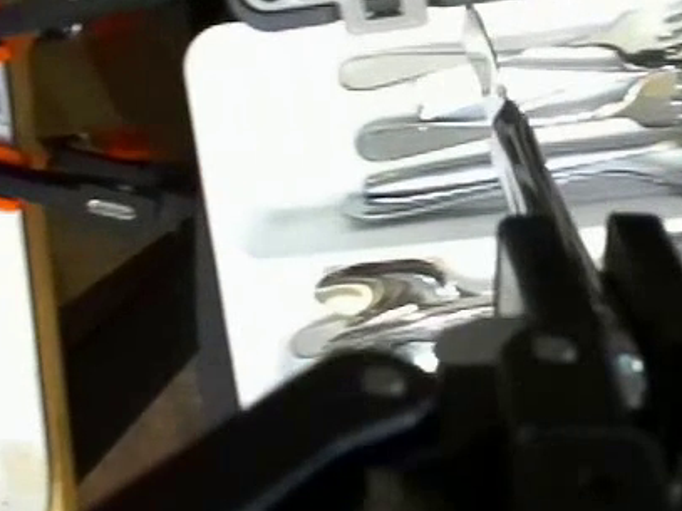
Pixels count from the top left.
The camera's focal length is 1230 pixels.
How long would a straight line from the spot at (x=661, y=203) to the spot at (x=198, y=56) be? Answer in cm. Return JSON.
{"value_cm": 19.4}
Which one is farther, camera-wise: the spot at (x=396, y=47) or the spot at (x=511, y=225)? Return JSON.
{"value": "spot at (x=396, y=47)"}
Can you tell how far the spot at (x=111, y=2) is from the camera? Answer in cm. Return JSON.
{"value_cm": 48.9}
